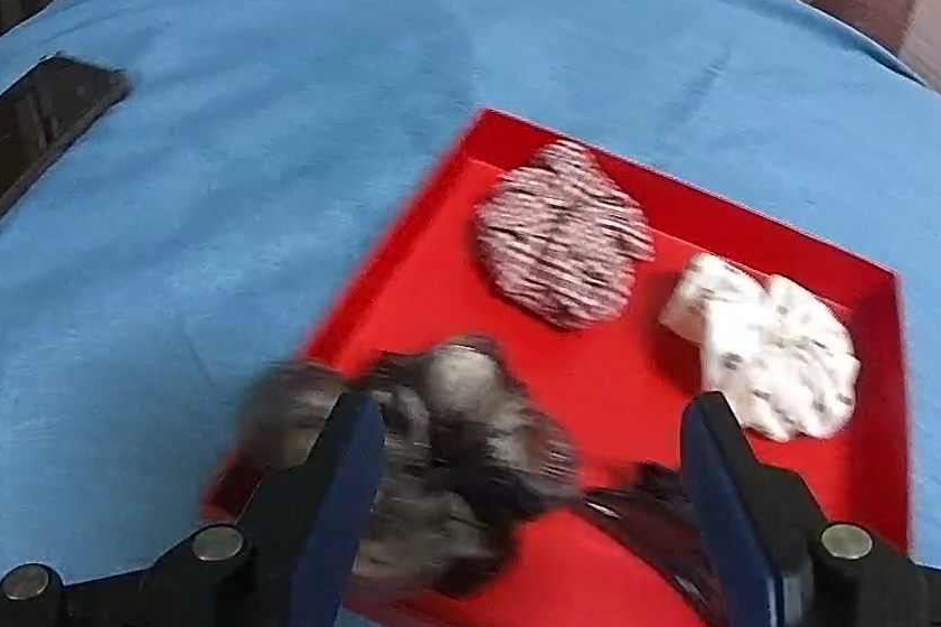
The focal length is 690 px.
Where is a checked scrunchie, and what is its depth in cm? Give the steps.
Pixel: (563, 244)
Edge pixels: (502, 174), (624, 310)
Span in the image = sqrt((624 - 502)**2 + (310 - 174)**2) = 183 px
True span ~ 8.1 cm
Depth = focal length * true span / span in the image = 690 * 8.1 / 183 = 30.5 cm
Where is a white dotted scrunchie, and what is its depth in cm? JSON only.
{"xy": [763, 356], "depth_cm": 26.8}
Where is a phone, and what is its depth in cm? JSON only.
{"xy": [9, 152], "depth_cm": 29.3}
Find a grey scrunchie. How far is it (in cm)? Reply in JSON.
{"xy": [426, 468], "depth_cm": 19.0}
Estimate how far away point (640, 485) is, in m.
0.240
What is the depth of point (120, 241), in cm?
27.9
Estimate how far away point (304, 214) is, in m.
0.314
